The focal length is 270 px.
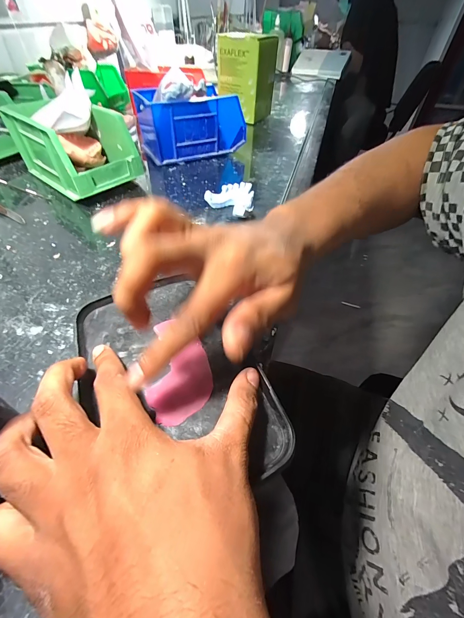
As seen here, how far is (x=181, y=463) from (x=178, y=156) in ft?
1.580

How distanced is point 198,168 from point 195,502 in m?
0.476

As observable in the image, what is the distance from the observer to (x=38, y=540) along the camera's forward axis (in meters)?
0.116

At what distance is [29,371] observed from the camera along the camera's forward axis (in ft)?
0.660

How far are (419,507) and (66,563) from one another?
0.249 m

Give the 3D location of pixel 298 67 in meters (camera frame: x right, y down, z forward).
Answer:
(0.282, -1.020, 1.139)

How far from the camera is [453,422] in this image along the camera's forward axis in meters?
0.224

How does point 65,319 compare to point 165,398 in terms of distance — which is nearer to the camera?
point 165,398

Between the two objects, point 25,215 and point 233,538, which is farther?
point 25,215

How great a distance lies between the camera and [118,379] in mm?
162

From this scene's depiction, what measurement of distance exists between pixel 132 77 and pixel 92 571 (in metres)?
0.789

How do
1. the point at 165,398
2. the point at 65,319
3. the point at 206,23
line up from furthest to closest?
the point at 206,23, the point at 65,319, the point at 165,398

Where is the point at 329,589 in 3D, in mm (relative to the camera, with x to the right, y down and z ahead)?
(105, 304, 292)

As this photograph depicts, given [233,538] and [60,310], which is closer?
[233,538]

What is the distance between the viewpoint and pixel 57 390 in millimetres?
146

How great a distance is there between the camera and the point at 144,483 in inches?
4.55

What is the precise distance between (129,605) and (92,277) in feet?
0.808

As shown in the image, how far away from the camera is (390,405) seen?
297 mm

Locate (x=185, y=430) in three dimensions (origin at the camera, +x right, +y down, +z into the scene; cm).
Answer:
(-3.0, 7.8, 17.3)

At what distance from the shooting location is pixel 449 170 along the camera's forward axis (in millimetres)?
253

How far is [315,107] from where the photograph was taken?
81.1 cm

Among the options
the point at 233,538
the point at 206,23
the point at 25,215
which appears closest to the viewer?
the point at 233,538

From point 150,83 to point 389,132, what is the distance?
67.58 inches
